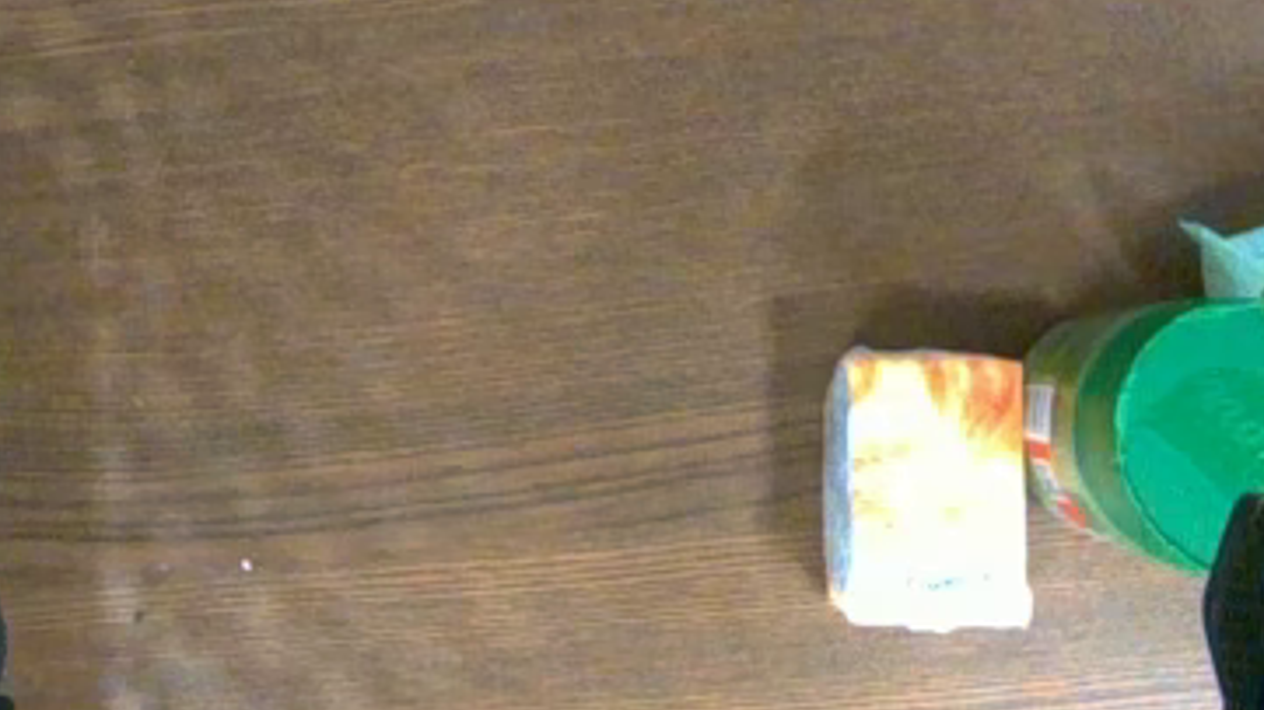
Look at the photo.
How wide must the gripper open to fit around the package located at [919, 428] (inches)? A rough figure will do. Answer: 2 in
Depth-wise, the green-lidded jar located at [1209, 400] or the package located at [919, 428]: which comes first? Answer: The green-lidded jar
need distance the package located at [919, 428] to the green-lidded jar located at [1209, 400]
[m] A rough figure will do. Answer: 0.08 m
